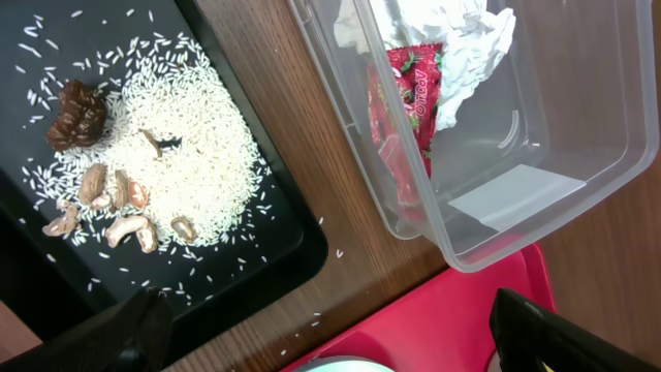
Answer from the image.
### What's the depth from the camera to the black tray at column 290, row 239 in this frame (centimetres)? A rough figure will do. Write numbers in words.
twenty-eight centimetres

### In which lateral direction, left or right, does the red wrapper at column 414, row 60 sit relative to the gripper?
right

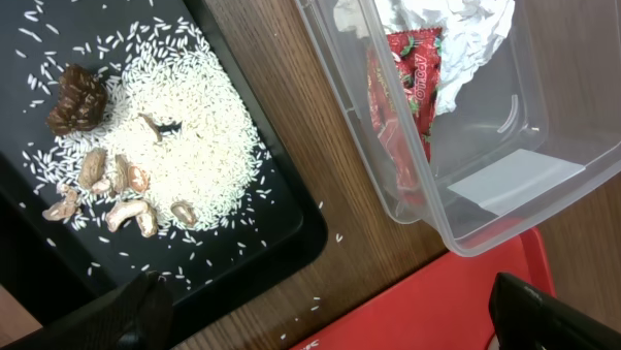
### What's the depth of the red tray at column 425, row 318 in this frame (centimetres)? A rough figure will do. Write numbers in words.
thirty-four centimetres

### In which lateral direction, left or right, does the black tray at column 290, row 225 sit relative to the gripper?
left

